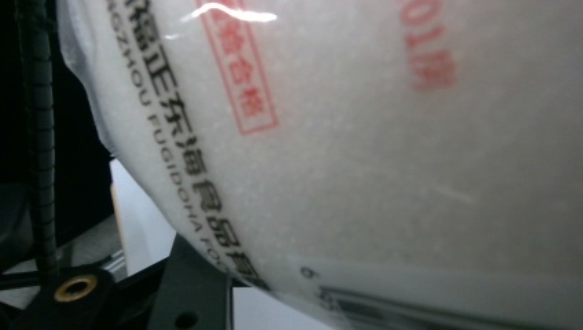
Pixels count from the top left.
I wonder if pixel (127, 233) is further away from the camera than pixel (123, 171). no
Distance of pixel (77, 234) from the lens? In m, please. 1.214
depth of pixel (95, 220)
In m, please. 1.211
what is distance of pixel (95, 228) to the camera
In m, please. 1.280
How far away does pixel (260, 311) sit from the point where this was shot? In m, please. 0.184
